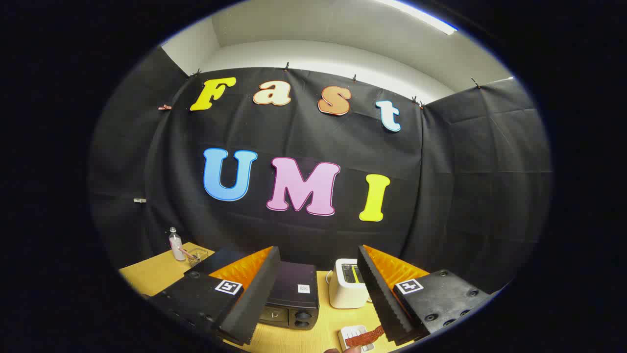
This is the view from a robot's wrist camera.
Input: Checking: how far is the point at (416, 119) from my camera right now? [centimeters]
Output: 101.6 cm
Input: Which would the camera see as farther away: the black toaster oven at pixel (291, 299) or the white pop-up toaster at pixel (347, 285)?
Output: the white pop-up toaster
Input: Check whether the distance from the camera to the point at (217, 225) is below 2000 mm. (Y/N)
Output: Y
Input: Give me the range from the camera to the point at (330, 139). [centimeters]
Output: 88.0 cm
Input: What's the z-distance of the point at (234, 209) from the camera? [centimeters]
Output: 77.5 cm
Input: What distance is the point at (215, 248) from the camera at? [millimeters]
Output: 730 mm
